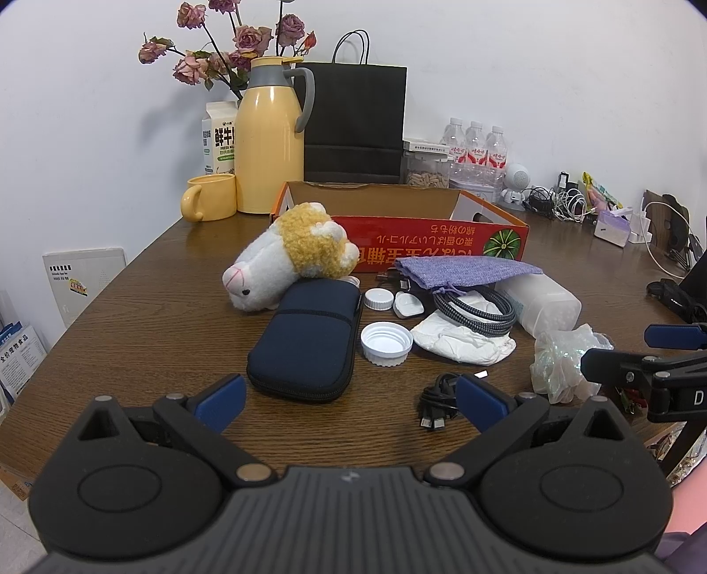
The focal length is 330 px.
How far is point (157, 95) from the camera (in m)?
0.658
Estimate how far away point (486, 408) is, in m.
0.108
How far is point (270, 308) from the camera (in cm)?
31.3
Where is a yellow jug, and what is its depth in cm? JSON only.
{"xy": [271, 122], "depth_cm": 52.5}
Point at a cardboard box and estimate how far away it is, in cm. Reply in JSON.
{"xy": [391, 222], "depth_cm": 36.1}
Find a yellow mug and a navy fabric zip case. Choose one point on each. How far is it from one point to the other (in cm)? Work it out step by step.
Yellow mug: pixel (210, 198), depth ~ 54.9 cm
Navy fabric zip case: pixel (303, 353), depth ~ 22.4 cm
Gap in the image plane ~ 31.3 cm
Depth gap = 54.9 - 22.4 = 32.5 cm
Total distance = sqrt(gap in the image plane**2 + depth gap**2) = sqrt(31.3**2 + 32.5**2) = 45.1 cm
